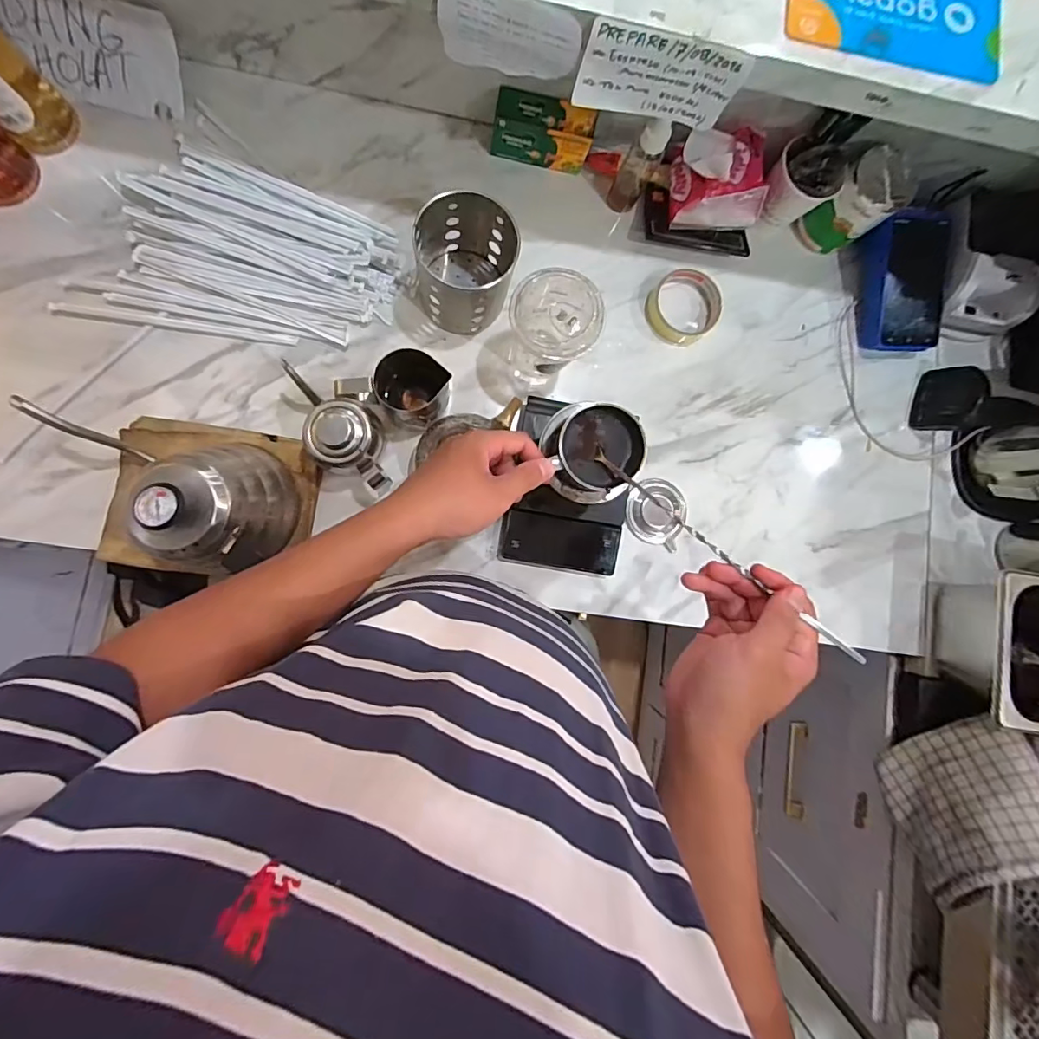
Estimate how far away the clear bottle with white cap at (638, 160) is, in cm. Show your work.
Opposite edges: (665, 120), (612, 211)
Actual span ≈ 11.9 cm
Apparent span = √((665 − 612)² + (211 − 120)²) = 105 px
Focal length ≈ 510 px
Distance from the camera = focal length × actual span / apparent span = 510 × 11.9 / 105 = 57.8 cm
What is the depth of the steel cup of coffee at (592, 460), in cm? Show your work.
Opposite edges: (539, 446), (646, 446)
Actual span ≈ 9.4 cm
Apparent span = 646 − 539 = 107 px
Distance from the camera = focal length × actual span / apparent span = 510 × 9.4 / 107 = 44.8 cm
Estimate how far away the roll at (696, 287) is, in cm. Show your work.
Opposite edges: (643, 309), (722, 308)
Actual span ≈ 9.6 cm
Apparent span = √((722 − 643)² + (309 − 308)²) = 79 px
Distance from the camera = focal length × actual span / apparent span = 510 × 9.6 / 79 = 62.0 cm
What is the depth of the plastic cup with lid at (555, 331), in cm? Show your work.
Opposite edges: (546, 268), (546, 392)
Actual span ≈ 13.2 cm
Apparent span = 392 − 268 = 124 px
Distance from the camera = focal length × actual span / apparent span = 510 × 13.2 / 124 = 54.3 cm
